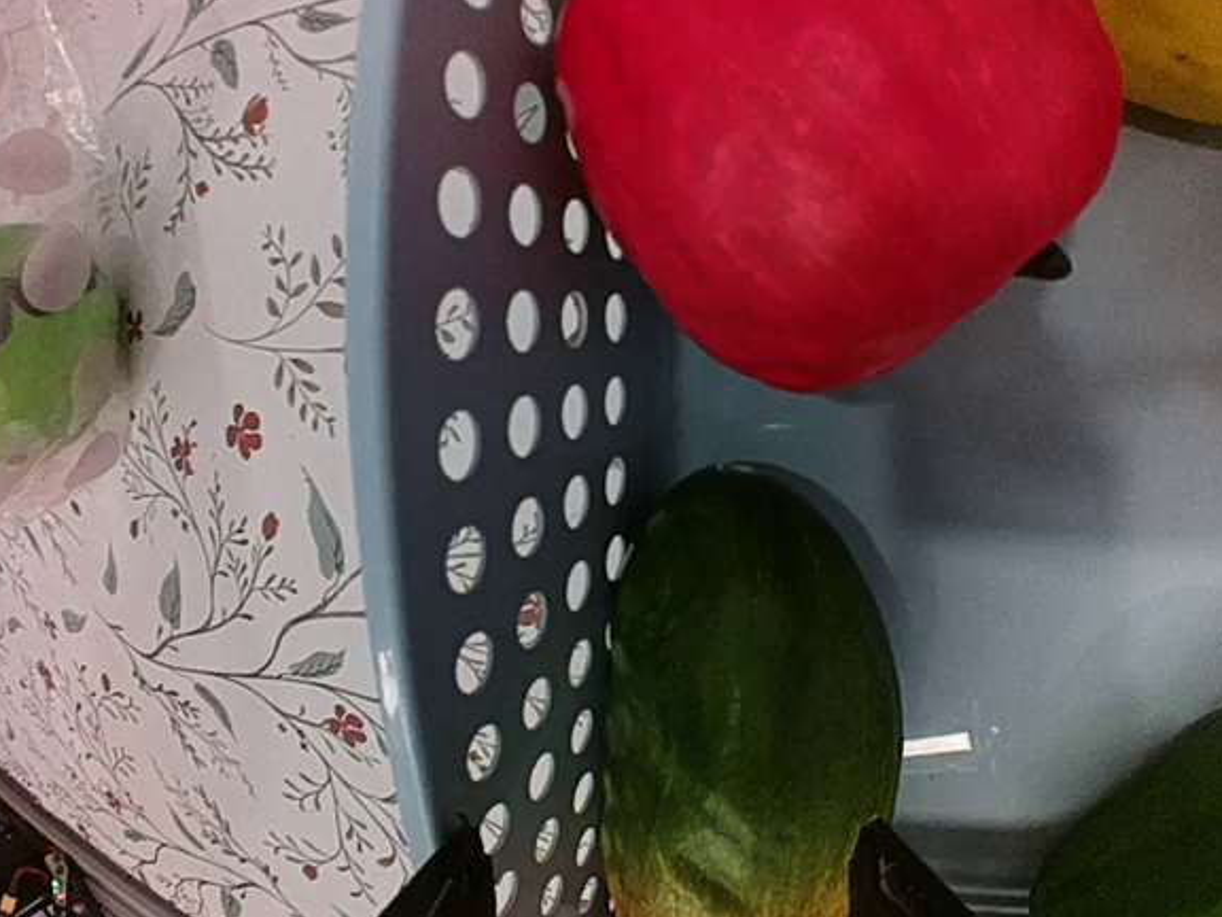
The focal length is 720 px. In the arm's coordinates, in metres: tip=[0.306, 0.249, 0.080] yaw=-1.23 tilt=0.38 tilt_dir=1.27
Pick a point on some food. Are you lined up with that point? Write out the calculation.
Food: at (756, 703)
Where the gripper would land: (688, 817)
Error right in the image ≈ 0.009 m
Error up in the image ≈ 0.018 m
Image right, in the arm's axes = (cos(yaw), sin(yaw)) = (cos(-1.23), sin(-1.23)) = (0.334, -0.942)
Image up, in the arm's axes = (-sin(yaw), cos(yaw)) = (0.942, 0.334)
Move = error right × image right + error up × image up = 0.009 × (0.334, -0.942) + 0.018 × (0.942, 0.334) = (0.020, -0.002) m
Target = tip + move = (0.306, 0.249) + (0.020, -0.002) = (0.326, 0.247) m
Length of the move = √(0.020² + (-0.002)²) = 0.02010 m
Lined up (within 0.02 m)? 0.02010 ≥ 0.02, so no
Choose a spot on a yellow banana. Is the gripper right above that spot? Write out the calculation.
Yellow banana: at (1210, 68)
Where the gripper would land: (688, 817)
Error right in the image ≈ 0.081 m
Error up in the image ≈ 0.117 m
Image right, in the arm's axes = (cos(yaw), sin(yaw)) = (cos(-1.23), sin(-1.23)) = (0.334, -0.942)
Image up, in the arm's axes = (-sin(yaw), cos(yaw)) = (0.942, 0.334)
Move = error right × image right + error up × image up = 0.081 × (0.334, -0.942) + 0.117 × (0.942, 0.334) = (0.137, -0.037) m
Target = tip + move = (0.306, 0.249) + (0.137, -0.037) = (0.443, 0.212) m
Length of the move = √(0.137² + (-0.037)²) = 0.142 m
Lined up (within 0.02 m)? 0.142 ≥ 0.02, so no
